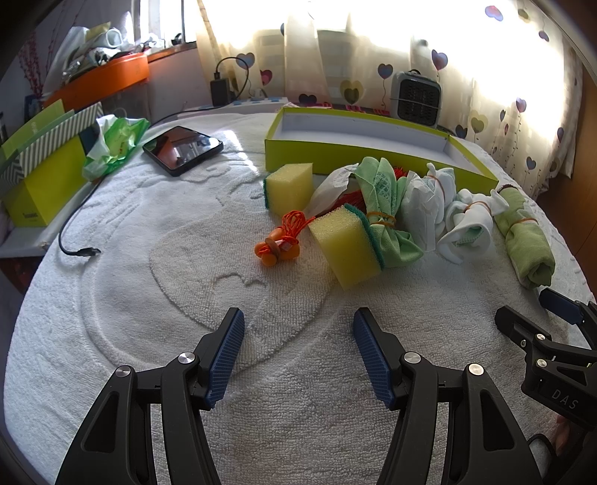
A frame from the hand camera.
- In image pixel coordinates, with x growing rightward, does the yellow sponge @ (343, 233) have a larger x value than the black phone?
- yes
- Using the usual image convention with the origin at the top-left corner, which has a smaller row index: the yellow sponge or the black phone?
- the black phone
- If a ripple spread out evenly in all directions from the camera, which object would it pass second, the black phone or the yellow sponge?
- the black phone
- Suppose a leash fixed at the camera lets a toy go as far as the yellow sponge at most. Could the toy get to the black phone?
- no
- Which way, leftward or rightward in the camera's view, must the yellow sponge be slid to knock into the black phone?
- leftward
